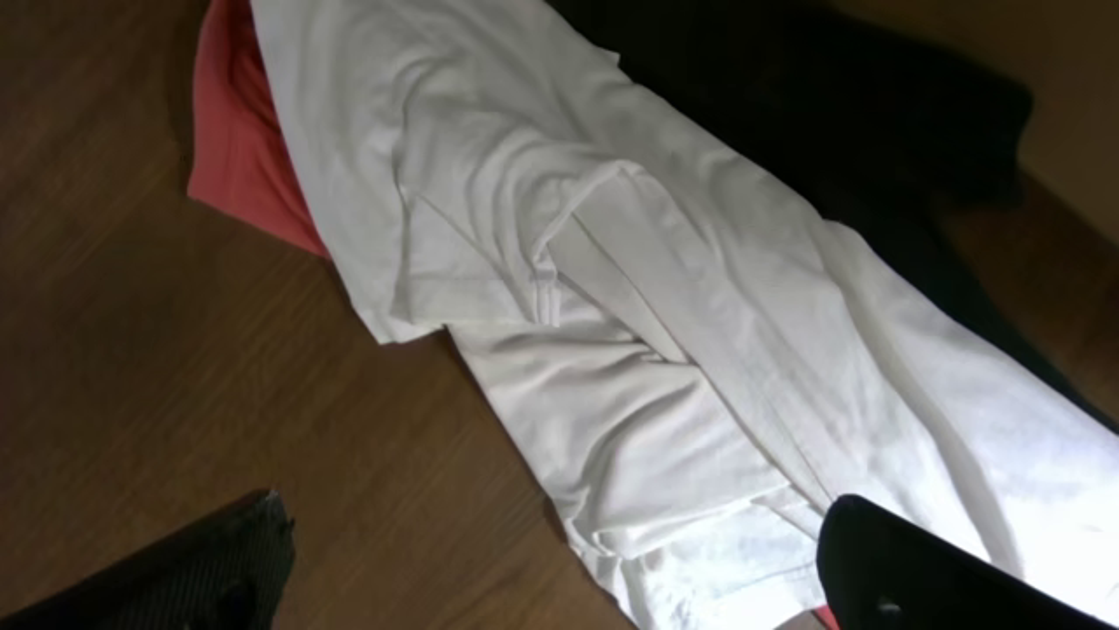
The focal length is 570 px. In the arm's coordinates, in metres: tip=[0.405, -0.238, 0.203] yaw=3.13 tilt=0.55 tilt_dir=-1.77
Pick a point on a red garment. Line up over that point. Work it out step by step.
Red garment: pixel (242, 175)
Going straight down, the gripper lands at: (510, 424)
Offset right in the image ≈ -0.139 m
Offset up in the image ≈ 0.124 m
Image right, in the arm's axes = (cos(yaw), sin(yaw)) = (cos(3.13), sin(3.13)) = (-1.000, 0.012)
Image up, in the arm's axes = (-sin(yaw), cos(yaw)) = (-0.012, -1.000)
Move = offset right * image right + offset up * image up = -0.139 * (-1.000, 0.012) + 0.124 * (-0.012, -1.000) = (0.138, -0.126) m
Target = tip + move = (0.405, -0.238) + (0.138, -0.126) = (0.543, -0.364) m
Length of the move = sqrt(0.138^2 + (-0.126)^2) = 0.187 m
Lined up already (within 0.02 m)? 0.187 >= 0.02, so no
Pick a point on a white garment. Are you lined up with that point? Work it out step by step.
White garment: pixel (728, 378)
Going straight down, the gripper lands at: (510, 424)
Offset right in the image ≈ 0.105 m
Offset up in the image ≈ 0.024 m
Image right, in the arm's axes = (cos(yaw), sin(yaw)) = (cos(3.13), sin(3.13)) = (-1.000, 0.012)
Image up, in the arm's axes = (-sin(yaw), cos(yaw)) = (-0.012, -1.000)
Move = offset right * image right + offset up * image up = 0.105 * (-1.000, 0.012) + 0.024 * (-0.012, -1.000) = (-0.105, -0.023) m
Target = tip + move = (0.405, -0.238) + (-0.105, -0.023) = (0.300, -0.261) m
Length of the move = sqrt((-0.105)^2 + (-0.023)^2) = 0.107 m
Lined up (within 0.02 m)? 0.107 >= 0.02, so no
